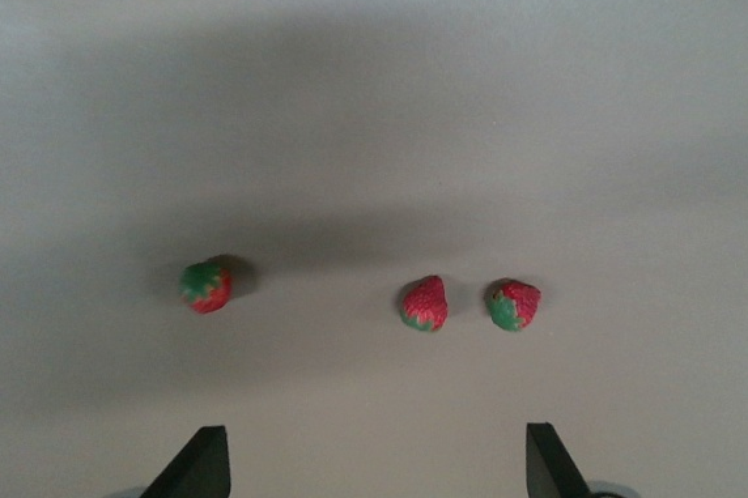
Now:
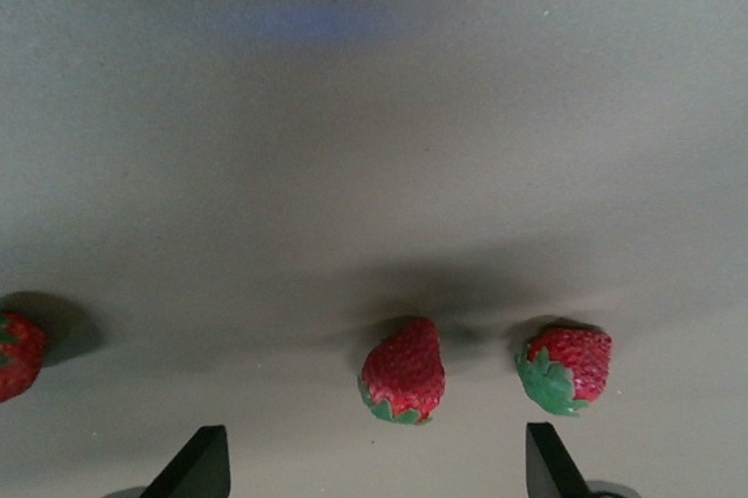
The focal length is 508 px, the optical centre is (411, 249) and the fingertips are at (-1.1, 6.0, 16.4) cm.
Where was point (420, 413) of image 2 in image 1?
[433, 325]
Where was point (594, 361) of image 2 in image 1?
[528, 298]
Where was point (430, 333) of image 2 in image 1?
[440, 282]
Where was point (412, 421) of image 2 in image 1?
[429, 329]
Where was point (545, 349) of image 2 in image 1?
[501, 291]
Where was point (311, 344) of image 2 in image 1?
[375, 290]
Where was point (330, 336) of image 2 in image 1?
[385, 287]
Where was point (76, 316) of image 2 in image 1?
[249, 269]
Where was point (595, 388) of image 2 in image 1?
[529, 313]
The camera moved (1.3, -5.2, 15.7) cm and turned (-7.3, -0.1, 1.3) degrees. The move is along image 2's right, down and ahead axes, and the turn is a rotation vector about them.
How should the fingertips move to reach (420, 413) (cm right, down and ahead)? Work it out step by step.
Match in image 1: (433, 325)
Lens distortion: small
Corrected for the turn = (433, 325) rotated by (7.3, 0.1, -1.3) degrees = (435, 259)
Parallax in y = 259 - 413 = -154 px
Pixels from centre = 259 - 249 = 10 px
Depth = (focal length * move down - pixels from centre * move ahead) / parallax = (508 * (-5.2) - 10 * 15.7) / (-154) = (-2641.6 - 157) / (-154) = -2798.6 / (-154) = 18.2 cm
Right of the camera = (x - centre x) * depth / focal length = (420 - 411) * 18.2 / 508 = 0.3 cm
Down from the camera = (y - centre y) * depth / focal length = (413 - 249) * 18.2 / 508 = 5.9 cm
Offset = (right, down, depth) - fingertips = (0.3, 5.9, 18.2) - (-1.1, 6.0, 16.4) = (1.4, -0.1, 1.8) cm
Between the fingers? no
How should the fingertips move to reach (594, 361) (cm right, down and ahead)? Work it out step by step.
Match in image 1: (528, 298)
Lens distortion: small
Corrected for the turn = (528, 298) rotated by (7.3, 0.1, -1.3) degrees = (529, 230)
Parallax in y = 230 - 361 = -131 px
Pixels from centre = 230 - 249 = -19 px
Depth = (focal length * move down - pixels from centre * move ahead) / parallax = (508 * (-5.2) - (-19) * 15.7) / (-131) = (-2641.6 - (-298.3)) / (-131) = -2343.3 / (-131) = 17.9 cm
Right of the camera = (x - centre x) * depth / focal length = (594 - 411) * 17.9 / 508 = 6.4 cm
Down from the camera = (y - centre y) * depth / focal length = (361 - 249) * 17.9 / 508 = 3.9 cm
Offset = (right, down, depth) - fingertips = (6.4, 3.9, 17.9) - (-1.1, 6.0, 16.4) = (7.5, -2.1, 1.5) cm
Between the fingers? no
